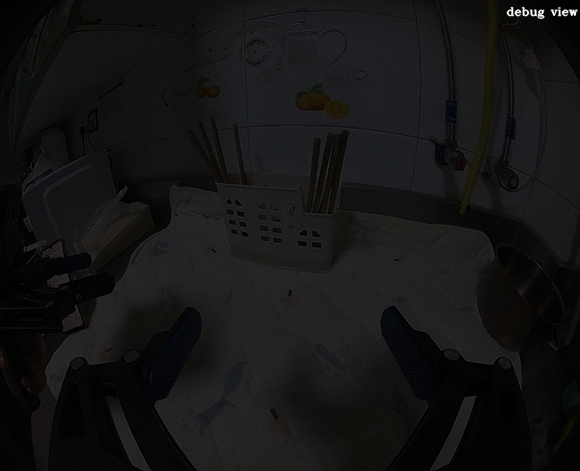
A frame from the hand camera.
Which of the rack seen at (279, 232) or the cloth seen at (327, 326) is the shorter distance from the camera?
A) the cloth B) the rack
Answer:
A
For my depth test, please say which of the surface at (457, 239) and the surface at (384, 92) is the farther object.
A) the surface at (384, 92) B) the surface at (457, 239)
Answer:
B
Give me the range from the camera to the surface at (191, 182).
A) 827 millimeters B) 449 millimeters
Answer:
B
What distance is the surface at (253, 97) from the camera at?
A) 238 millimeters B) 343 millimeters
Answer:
B
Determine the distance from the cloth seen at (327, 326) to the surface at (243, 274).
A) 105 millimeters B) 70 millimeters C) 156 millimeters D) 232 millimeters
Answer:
C
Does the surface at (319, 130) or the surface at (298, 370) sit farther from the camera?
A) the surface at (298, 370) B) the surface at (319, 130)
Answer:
B
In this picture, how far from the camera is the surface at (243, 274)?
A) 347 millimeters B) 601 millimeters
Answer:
A
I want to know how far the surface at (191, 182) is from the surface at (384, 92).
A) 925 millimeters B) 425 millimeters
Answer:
B
